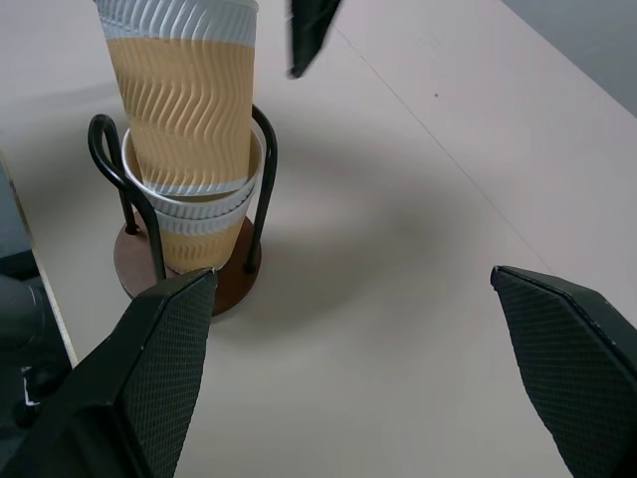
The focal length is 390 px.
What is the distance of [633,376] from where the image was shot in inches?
2.34

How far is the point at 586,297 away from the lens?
0.07 metres

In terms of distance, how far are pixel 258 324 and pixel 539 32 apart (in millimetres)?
710

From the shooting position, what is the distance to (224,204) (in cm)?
20.7

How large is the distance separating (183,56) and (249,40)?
0.03m

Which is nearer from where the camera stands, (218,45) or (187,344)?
(187,344)

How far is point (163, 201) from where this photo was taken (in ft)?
0.63

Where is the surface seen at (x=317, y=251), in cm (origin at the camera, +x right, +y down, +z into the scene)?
(0.3, 1.0, 32.7)

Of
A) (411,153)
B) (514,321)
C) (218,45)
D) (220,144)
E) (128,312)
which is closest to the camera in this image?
(128,312)

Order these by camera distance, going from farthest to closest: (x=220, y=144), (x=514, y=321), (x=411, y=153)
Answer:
(x=411, y=153)
(x=220, y=144)
(x=514, y=321)

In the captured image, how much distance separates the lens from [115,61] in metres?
0.16

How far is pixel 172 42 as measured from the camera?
14.3 cm

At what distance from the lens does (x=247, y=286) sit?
28.8 cm

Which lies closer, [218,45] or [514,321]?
[514,321]

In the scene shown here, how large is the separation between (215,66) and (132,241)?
0.18m

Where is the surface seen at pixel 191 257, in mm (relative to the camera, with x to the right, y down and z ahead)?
(-77, 12, 247)

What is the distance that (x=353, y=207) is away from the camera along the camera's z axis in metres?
0.36

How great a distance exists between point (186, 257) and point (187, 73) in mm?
126

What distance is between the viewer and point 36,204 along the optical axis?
0.949 feet

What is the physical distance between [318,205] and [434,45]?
0.37 metres

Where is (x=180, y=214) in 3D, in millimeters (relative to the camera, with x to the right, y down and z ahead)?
(-68, -12, 202)

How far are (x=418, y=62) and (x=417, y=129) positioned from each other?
0.14 metres

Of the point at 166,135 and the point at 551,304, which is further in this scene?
the point at 166,135
